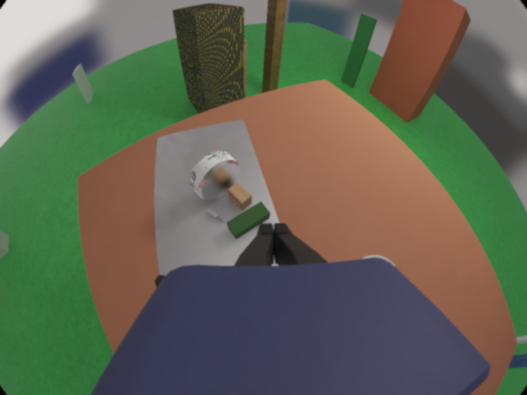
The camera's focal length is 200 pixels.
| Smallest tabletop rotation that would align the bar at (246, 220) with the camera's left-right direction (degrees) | 36 degrees |
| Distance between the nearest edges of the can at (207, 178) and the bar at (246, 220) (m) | 0.053 metres |
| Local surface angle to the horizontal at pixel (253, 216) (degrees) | 0 degrees |
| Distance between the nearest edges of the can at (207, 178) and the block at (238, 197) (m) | 0.009 metres |
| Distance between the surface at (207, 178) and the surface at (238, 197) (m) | 0.063 metres |
